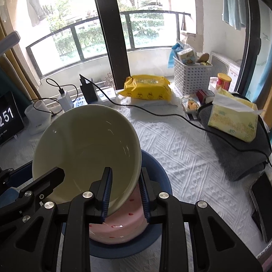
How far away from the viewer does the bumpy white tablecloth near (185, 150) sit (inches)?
~10.5in
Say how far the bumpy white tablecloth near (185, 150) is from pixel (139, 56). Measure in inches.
~70.0in
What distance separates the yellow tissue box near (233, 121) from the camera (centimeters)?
~21.3cm
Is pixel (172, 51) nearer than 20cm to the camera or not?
nope
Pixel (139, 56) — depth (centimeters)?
~160.7cm
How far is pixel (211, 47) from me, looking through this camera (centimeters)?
~149.0cm
